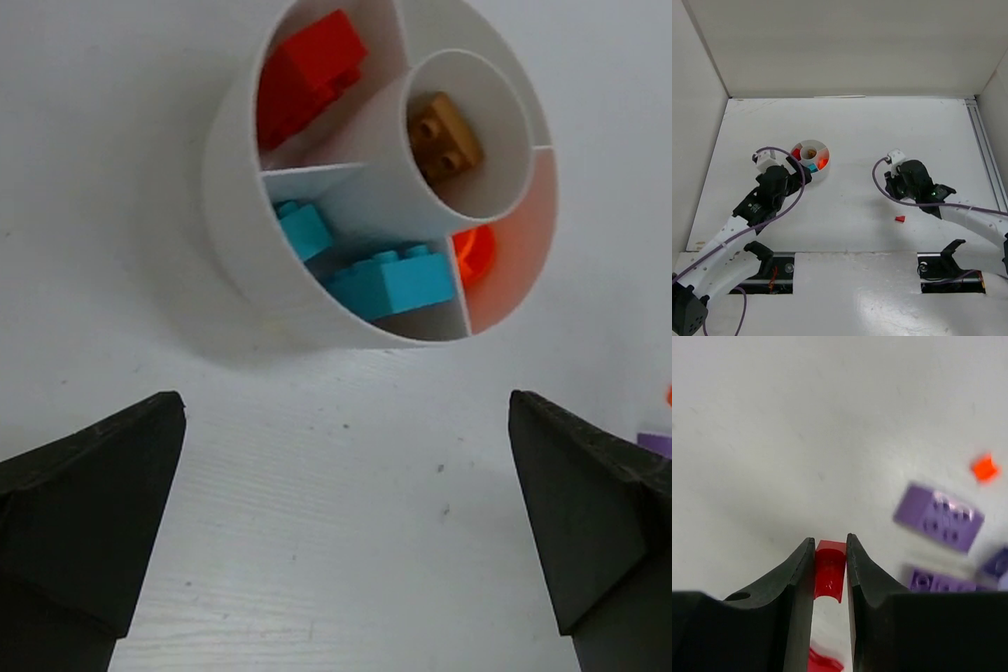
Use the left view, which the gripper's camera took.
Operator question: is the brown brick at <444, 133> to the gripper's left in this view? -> No.
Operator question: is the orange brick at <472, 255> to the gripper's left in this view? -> No.
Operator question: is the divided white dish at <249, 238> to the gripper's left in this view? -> Yes.
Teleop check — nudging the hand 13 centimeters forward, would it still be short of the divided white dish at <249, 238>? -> No.
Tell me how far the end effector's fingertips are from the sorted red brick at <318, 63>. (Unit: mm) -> 124 millimeters.
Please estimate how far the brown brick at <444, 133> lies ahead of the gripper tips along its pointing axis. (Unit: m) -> 0.12 meters.
